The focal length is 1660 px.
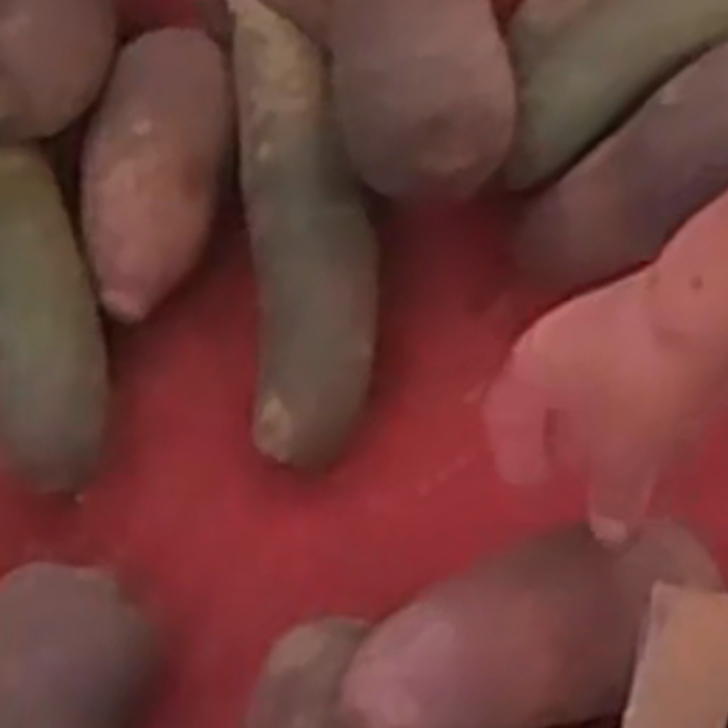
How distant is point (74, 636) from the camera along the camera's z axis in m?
0.647

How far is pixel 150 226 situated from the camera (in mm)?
727

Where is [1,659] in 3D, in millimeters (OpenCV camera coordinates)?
(-140, 114, 635)

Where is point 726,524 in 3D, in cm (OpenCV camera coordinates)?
(16.3, 7.2, 74.9)

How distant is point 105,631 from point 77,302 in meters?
0.152

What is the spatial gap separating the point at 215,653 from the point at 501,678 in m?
0.172

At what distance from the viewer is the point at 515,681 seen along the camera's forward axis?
58.6 cm

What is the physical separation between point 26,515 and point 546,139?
28.8 centimetres

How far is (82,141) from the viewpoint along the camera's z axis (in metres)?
0.736

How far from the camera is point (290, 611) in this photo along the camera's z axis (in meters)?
0.723

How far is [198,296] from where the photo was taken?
78.5 centimetres

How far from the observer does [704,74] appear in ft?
2.319

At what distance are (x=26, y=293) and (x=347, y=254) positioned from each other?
0.451 feet

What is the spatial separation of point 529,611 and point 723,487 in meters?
0.188

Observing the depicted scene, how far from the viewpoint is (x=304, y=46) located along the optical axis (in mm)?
727

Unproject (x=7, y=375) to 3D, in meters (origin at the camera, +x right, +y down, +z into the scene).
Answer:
(-0.149, 0.005, 0.693)

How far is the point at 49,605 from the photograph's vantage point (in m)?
0.644

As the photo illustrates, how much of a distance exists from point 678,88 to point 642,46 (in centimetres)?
3.1
